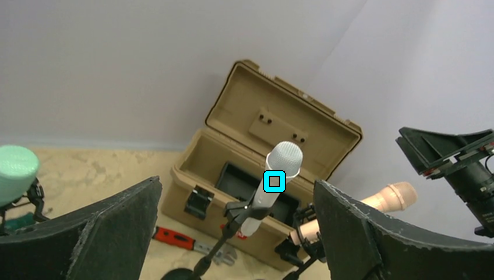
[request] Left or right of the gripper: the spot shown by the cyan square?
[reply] Right.
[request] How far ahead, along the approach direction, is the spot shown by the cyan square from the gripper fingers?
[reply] 11.2cm.
